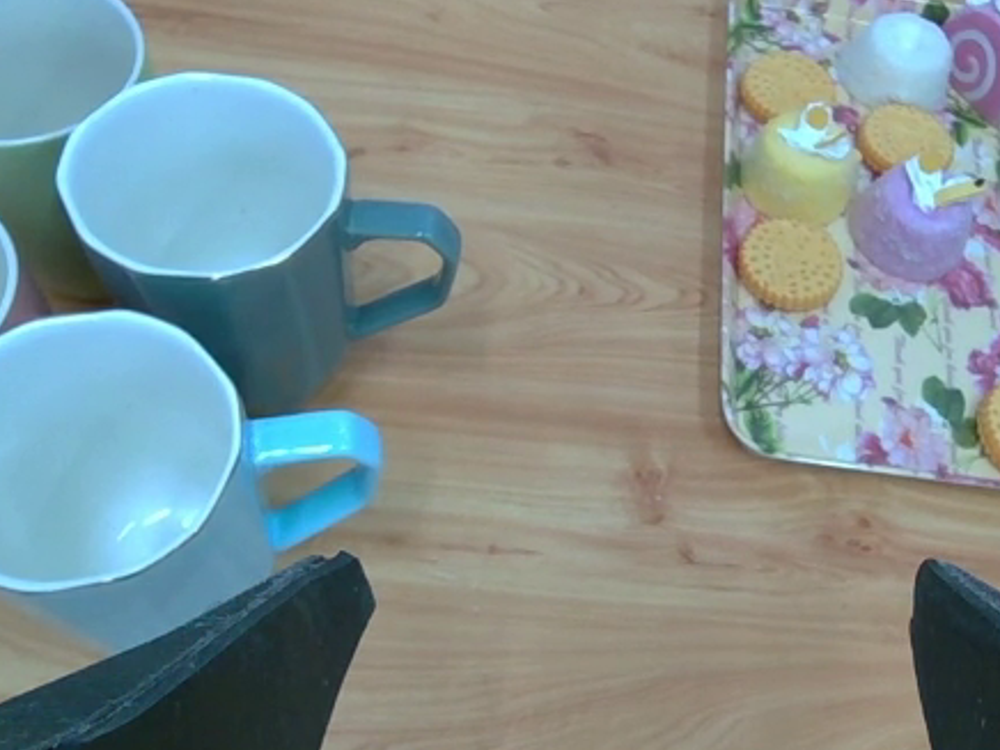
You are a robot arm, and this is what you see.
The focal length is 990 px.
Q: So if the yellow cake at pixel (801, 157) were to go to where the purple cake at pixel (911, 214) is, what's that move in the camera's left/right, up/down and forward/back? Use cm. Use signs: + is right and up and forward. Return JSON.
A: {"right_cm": 4.9, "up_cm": -2.8, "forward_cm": -0.7}
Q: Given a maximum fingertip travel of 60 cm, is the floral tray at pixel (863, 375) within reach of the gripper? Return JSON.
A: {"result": true}
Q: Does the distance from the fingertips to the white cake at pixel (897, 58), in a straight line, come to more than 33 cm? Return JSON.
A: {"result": true}
